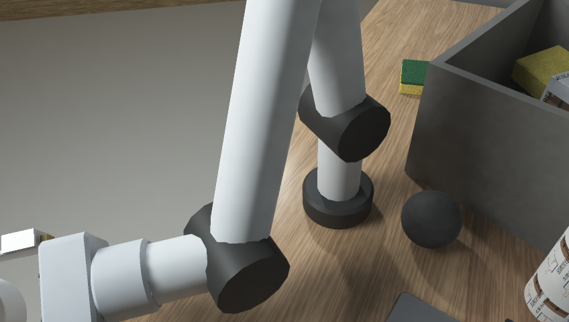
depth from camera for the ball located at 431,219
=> About 43.9 cm.
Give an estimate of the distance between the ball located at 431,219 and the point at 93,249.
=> Around 33.0 cm, point to point.
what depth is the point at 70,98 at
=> The camera is 224.0 cm from the point at 70,98.
